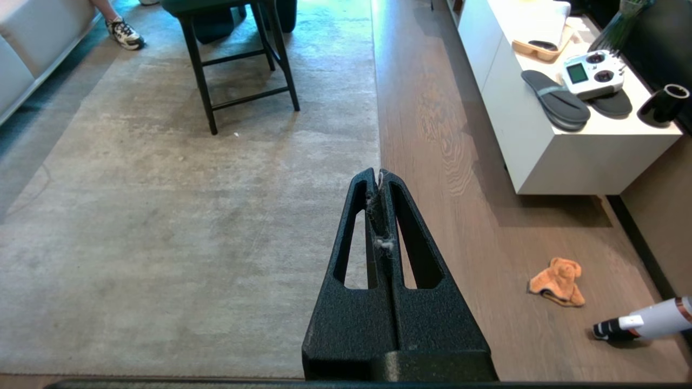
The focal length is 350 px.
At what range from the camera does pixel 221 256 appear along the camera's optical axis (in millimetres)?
1232

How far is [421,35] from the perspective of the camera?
212.3 cm

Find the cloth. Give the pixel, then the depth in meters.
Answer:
[557, 274], 1.167 meters

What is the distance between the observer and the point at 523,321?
110.6cm

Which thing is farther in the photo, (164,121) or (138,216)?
(164,121)

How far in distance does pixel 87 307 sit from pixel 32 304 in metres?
0.18

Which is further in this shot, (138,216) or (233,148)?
(233,148)

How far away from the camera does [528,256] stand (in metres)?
1.24

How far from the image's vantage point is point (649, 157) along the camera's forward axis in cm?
111.0

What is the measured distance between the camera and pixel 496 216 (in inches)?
52.89

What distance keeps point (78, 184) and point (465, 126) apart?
5.527 feet

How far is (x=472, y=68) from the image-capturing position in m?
1.76

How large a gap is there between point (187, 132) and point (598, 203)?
69.48 inches

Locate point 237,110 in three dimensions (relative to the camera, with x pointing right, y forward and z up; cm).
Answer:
(-52.6, 169.0, 43.6)

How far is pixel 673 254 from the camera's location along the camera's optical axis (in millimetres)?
1118

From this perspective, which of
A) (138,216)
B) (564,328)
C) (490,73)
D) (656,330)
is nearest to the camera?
(656,330)

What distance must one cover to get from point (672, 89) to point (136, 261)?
1.77 m

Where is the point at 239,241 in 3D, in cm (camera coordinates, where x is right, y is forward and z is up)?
(-38.8, 126.8, -14.6)
